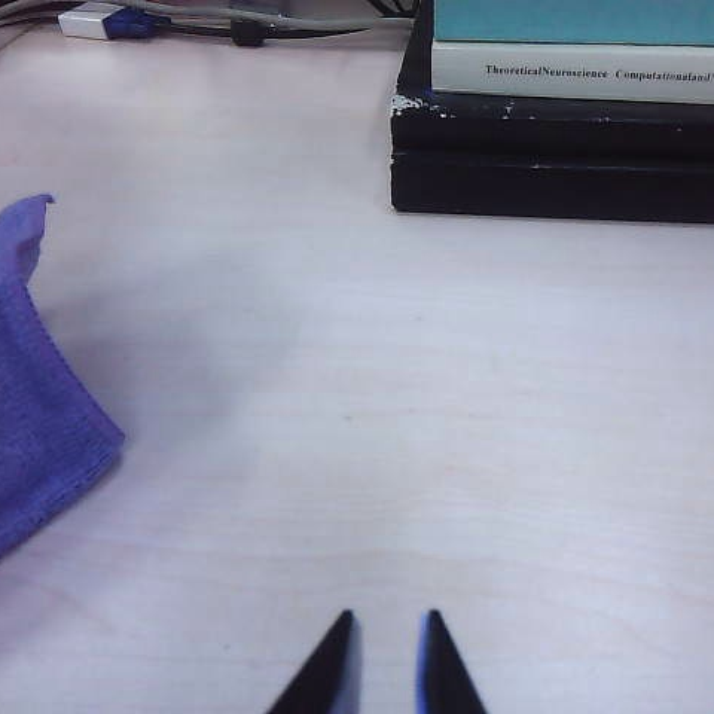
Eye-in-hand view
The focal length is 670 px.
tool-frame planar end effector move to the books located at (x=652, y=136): 99 mm to the right and 1 mm up
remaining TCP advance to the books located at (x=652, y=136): 273 mm
